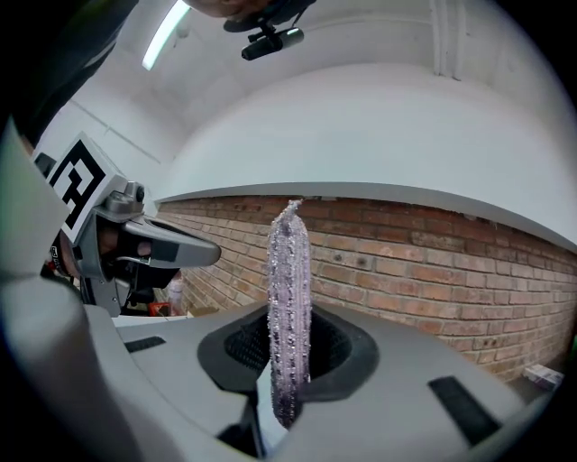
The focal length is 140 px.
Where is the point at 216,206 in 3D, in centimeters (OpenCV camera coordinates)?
(-54.5, -19.3, 92.8)

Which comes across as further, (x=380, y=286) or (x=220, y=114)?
(x=220, y=114)

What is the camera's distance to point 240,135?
857 millimetres

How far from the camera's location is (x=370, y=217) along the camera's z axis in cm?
48.0

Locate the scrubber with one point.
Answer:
(290, 272)

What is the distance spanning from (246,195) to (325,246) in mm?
578

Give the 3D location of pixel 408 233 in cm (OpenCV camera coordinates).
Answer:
(42.4, 0.3, 40.4)

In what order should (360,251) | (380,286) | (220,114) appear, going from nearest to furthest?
(380,286) < (360,251) < (220,114)

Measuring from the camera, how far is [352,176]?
0.41 metres

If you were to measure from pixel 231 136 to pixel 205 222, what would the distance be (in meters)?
0.72

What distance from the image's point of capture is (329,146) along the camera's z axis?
48.4 centimetres

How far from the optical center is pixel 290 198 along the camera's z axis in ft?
2.17

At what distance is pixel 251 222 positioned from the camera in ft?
2.36

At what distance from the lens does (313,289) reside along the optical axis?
0.48 metres

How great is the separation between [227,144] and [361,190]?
3.348 ft

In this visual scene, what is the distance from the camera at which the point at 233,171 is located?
2.340 ft

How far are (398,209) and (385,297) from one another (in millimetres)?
324

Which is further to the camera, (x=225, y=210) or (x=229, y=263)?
(x=225, y=210)
